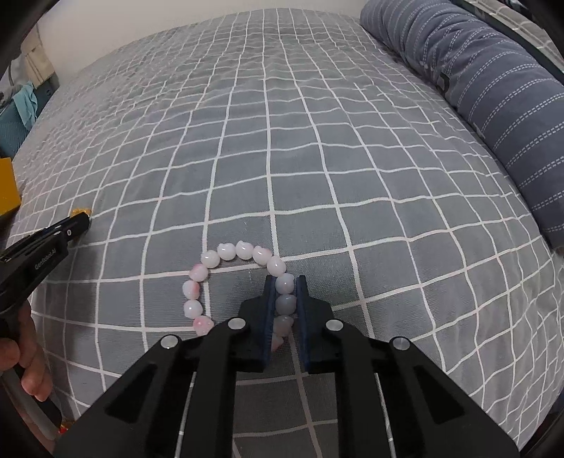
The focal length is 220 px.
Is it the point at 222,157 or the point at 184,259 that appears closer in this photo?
the point at 184,259

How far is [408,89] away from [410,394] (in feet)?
1.518

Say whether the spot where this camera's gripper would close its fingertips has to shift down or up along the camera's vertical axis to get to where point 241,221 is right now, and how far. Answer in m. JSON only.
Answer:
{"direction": "up", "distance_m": 0.042}

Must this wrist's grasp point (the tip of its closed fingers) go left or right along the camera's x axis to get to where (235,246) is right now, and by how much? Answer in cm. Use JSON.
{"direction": "left", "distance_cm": 3.6}

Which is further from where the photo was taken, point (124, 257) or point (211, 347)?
point (124, 257)

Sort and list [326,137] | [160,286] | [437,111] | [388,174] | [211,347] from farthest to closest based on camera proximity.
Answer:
1. [437,111]
2. [326,137]
3. [388,174]
4. [160,286]
5. [211,347]

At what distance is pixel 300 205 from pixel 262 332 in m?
0.107

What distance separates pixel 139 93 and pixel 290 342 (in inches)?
19.43

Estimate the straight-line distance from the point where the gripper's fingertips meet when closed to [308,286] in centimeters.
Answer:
1.2

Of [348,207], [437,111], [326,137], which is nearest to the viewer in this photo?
[348,207]

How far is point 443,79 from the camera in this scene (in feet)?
0.945

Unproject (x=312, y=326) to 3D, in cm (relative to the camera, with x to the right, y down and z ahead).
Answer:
(1.0, 3.7, 7.7)

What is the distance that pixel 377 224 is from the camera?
0.508 ft

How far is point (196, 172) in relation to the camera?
0.183 metres

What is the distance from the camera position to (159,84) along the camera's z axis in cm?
30.9

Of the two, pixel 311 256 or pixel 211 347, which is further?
pixel 311 256

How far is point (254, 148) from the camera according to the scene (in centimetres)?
19.9

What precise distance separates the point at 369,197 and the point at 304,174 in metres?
0.058

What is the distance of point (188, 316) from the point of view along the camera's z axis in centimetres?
11.7

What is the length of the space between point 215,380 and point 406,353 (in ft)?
0.199

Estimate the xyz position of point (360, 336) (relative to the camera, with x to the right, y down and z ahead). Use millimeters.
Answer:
(26, 38, 68)

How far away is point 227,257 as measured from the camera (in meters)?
0.137

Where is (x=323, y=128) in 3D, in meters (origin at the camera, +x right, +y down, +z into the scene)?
(0.039, -0.111, 0.218)

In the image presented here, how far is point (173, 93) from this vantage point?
0.927 ft

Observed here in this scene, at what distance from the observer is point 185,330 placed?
115 millimetres

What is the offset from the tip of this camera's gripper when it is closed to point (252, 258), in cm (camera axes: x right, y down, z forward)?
(-2.4, -1.8, 1.1)

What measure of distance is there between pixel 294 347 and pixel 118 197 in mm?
209
